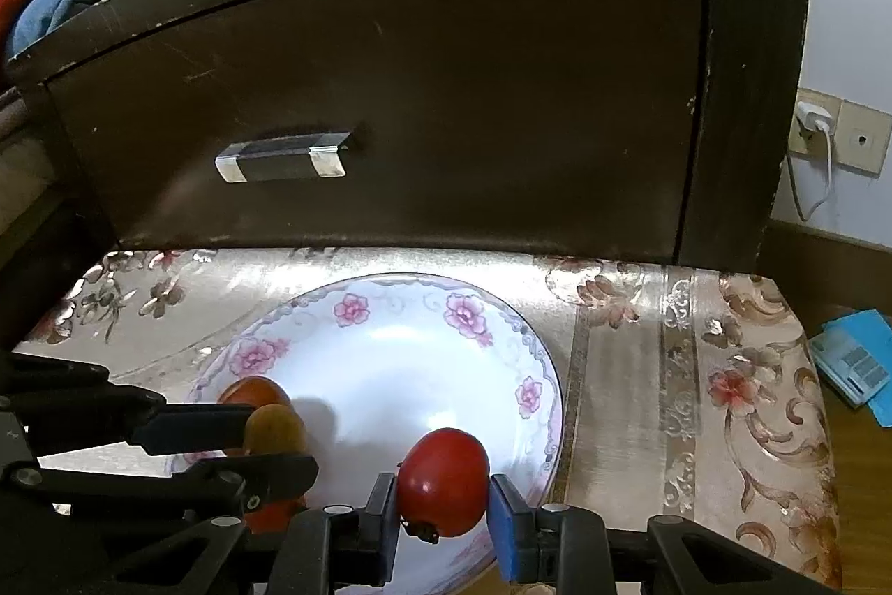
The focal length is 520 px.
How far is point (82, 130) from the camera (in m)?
0.304
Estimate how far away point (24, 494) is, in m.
0.090
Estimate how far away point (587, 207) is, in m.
0.255
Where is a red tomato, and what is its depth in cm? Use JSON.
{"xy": [444, 472], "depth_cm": 13.2}
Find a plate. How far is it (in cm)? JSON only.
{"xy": [378, 362], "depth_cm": 26.1}
